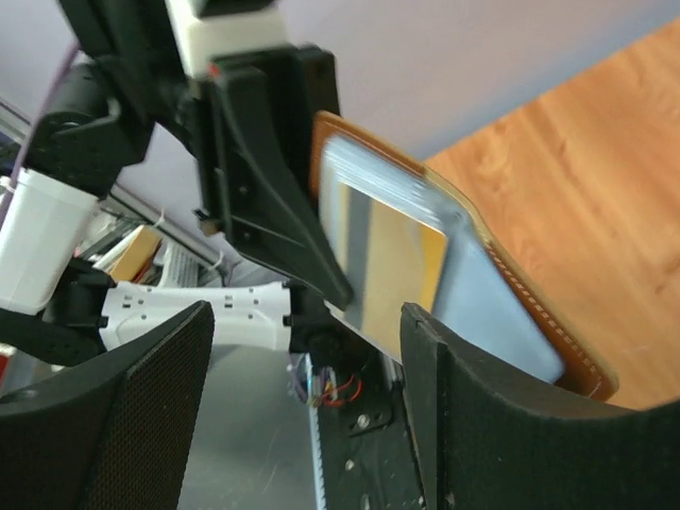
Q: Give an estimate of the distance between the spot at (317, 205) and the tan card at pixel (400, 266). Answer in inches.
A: 2 in
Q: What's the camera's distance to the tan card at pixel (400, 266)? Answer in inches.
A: 8 in
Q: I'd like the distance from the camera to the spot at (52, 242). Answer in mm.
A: 356 mm
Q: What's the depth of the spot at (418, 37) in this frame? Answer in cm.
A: 61 cm
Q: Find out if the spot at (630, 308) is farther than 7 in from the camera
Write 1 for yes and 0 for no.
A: 1
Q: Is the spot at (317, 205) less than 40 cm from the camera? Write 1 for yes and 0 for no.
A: 1
